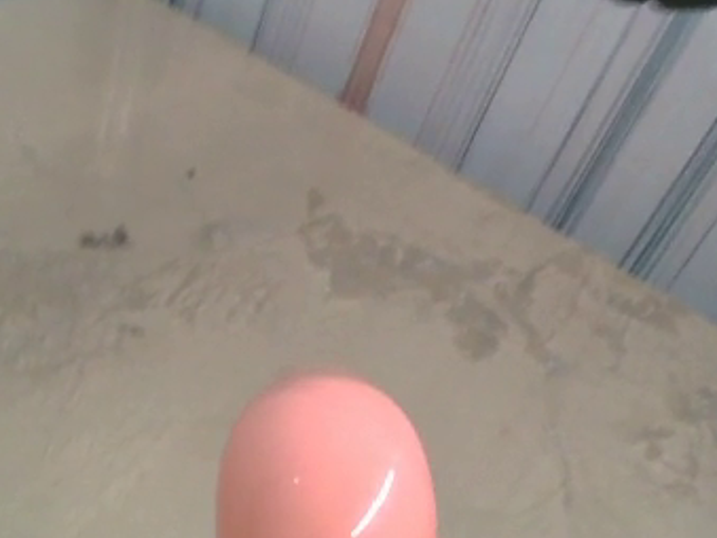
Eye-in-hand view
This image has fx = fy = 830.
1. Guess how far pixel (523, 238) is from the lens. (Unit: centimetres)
63.7 centimetres
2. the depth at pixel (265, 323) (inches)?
17.5 inches
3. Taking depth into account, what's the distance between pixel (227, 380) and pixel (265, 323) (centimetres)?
5.3 centimetres
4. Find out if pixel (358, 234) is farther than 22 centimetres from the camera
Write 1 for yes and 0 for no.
1
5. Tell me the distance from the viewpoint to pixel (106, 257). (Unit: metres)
0.440 metres
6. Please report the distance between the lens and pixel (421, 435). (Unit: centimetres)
41.9 centimetres
